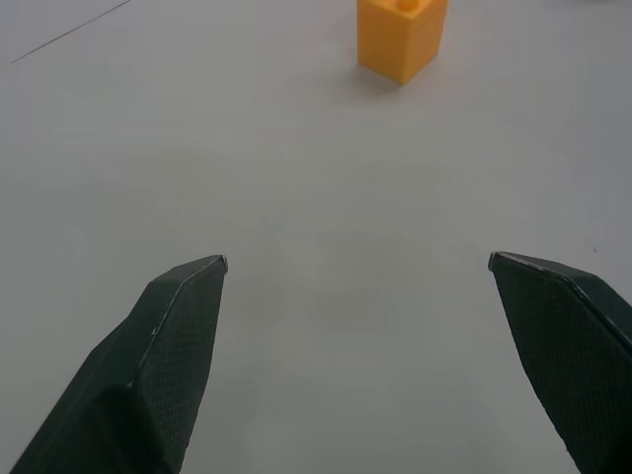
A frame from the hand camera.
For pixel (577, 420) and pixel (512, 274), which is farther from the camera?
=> pixel (512, 274)
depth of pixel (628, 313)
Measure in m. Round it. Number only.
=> 0.06
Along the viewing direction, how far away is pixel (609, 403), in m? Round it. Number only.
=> 0.06
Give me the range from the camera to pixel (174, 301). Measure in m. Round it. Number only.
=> 0.07
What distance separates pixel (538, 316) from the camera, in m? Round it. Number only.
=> 0.08
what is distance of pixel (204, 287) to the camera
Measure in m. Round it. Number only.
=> 0.08
